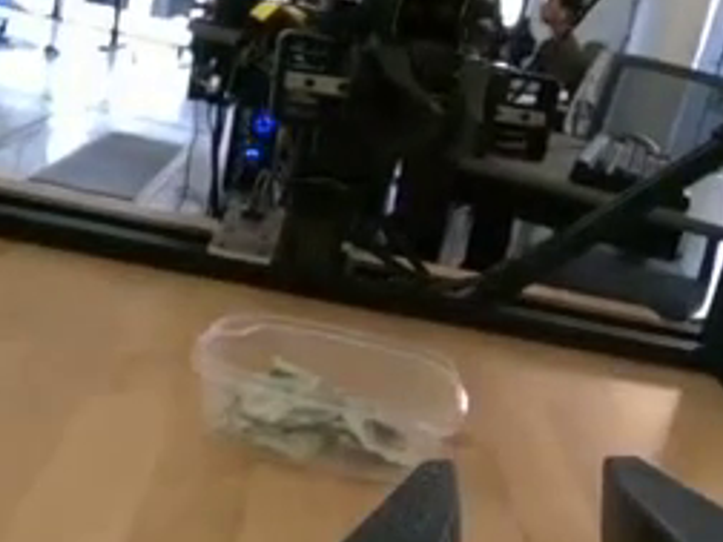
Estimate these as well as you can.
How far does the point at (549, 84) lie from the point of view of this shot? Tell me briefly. Roughly 61.2 centimetres from the viewpoint.
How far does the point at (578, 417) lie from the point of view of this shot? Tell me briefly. Roughly 62.1 centimetres from the viewpoint.
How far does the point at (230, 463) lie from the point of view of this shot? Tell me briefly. Roughly 47.3 centimetres from the viewpoint.
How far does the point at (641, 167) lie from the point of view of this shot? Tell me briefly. Roughly 119.3 centimetres from the viewpoint.
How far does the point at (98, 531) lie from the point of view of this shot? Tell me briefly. Roughly 40.0 centimetres from the viewpoint.
